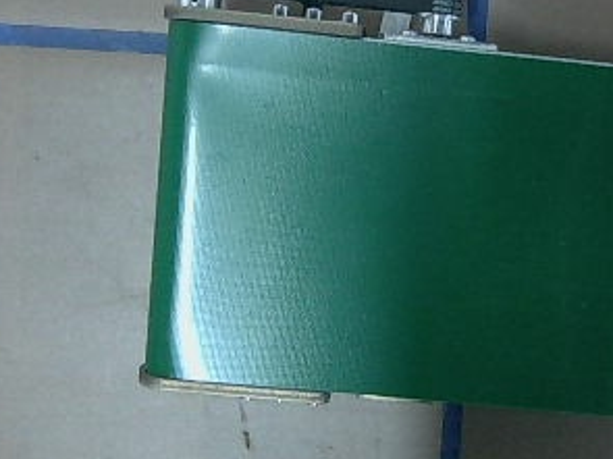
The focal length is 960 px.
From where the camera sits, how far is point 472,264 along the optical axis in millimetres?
397

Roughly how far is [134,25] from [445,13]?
0.152 meters

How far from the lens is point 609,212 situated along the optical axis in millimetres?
388

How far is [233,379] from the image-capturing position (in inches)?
16.28

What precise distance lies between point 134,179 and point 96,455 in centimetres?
14.1

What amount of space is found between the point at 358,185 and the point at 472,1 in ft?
0.394

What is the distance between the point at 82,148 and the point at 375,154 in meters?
0.160

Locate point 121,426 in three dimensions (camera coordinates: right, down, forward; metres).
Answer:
(-0.091, 0.098, 0.503)

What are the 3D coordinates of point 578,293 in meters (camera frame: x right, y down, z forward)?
(0.113, 0.027, 0.394)

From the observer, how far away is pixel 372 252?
1.312 feet

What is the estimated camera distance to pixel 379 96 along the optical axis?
0.390m

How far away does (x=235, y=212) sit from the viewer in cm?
40.3

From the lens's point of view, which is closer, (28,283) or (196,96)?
(196,96)

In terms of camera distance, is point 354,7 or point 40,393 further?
point 40,393

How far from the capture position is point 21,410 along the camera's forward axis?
0.506m

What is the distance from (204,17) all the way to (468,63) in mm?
108

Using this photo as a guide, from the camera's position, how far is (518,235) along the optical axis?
39.3 cm

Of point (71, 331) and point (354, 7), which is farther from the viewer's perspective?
point (71, 331)

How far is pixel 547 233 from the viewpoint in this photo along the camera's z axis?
1.285 ft

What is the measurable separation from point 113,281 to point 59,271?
26 millimetres

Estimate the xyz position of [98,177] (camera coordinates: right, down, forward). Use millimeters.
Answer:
(-99, -26, 482)
